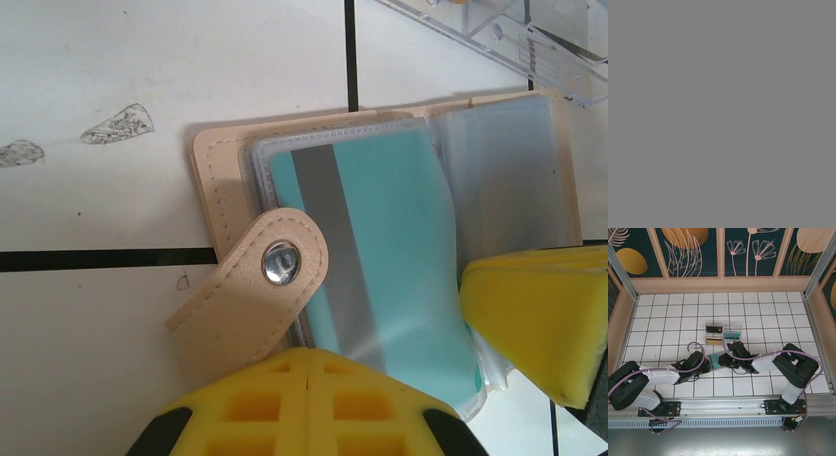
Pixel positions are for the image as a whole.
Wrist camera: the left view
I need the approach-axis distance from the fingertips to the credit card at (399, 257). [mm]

23 millimeters

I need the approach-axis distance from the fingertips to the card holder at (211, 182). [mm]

19 millimeters

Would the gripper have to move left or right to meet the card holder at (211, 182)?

Left

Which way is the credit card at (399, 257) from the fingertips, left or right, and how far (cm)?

Right: 2.6 centimeters

